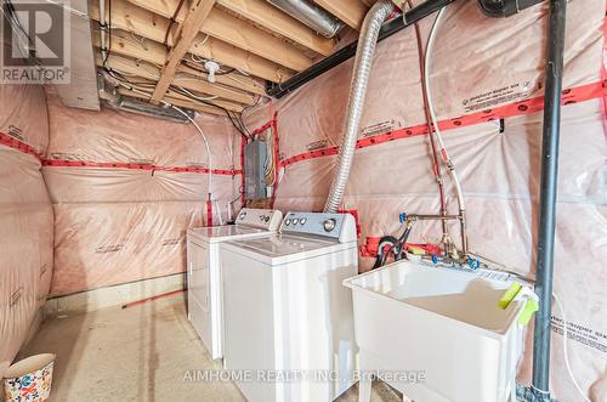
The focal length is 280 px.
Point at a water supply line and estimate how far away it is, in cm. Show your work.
Position in the image: (438, 132)
Edges: (438, 11), (465, 254)
Size in pixels = √((465 − 438)² + (254 − 11)²) = 244 px
True size ≈ 145.2 cm
Distance = focal length × true size ÷ size in pixels = 280 × 145.2 ÷ 244 = 166.6 cm
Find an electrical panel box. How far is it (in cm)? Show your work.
Position in the image: (255, 170)
Edges: (254, 199), (256, 140)
Size in pixels = √((256 − 254)² + (199 − 140)²) = 59 px
True size ≈ 69.2 cm
Distance = focal length × true size ÷ size in pixels = 280 × 69.2 ÷ 59 = 328.4 cm
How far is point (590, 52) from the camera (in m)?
1.30
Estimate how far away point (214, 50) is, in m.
2.27
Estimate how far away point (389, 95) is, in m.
1.95
